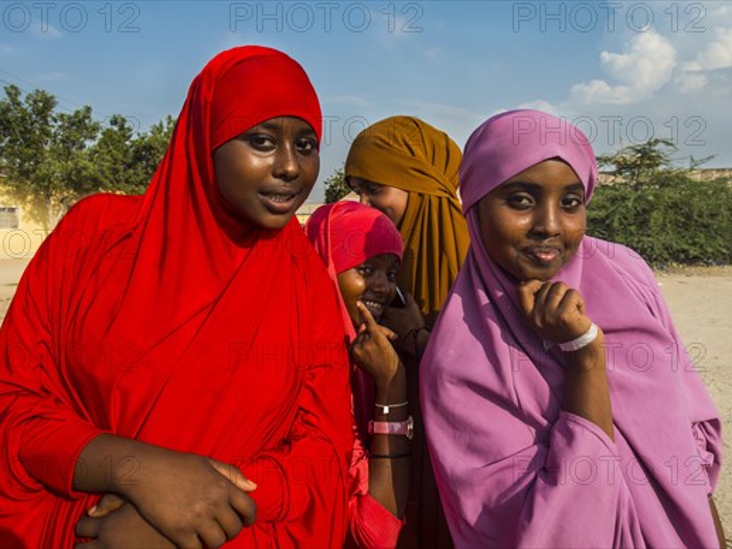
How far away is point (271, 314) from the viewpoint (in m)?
1.76

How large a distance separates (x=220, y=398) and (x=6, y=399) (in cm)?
52

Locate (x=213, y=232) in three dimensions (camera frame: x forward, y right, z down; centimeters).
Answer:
(177, -42, -12)

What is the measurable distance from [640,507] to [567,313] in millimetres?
541

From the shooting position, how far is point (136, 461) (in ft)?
4.84

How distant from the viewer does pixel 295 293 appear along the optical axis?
183 centimetres

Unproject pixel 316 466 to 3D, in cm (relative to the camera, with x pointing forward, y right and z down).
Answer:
(172, -13, 52)

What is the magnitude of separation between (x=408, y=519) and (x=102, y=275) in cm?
119

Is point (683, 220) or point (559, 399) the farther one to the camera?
point (683, 220)

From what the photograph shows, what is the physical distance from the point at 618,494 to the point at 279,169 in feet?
3.86

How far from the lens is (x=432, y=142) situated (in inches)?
126

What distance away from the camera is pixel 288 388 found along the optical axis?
1.73 metres

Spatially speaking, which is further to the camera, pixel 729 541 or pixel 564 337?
pixel 729 541

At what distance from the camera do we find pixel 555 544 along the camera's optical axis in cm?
154

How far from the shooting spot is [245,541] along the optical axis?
160cm

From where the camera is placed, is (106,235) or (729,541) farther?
(729,541)

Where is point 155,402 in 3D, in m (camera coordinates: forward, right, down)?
(1.61, -0.53, 0.32)

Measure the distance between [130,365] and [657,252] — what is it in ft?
65.9

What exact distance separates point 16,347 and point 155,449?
0.47 meters

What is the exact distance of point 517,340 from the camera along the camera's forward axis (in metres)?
1.72

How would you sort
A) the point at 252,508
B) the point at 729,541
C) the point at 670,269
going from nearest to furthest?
the point at 252,508, the point at 729,541, the point at 670,269

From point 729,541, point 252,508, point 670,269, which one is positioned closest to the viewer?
point 252,508

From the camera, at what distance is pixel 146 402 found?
1.61 m
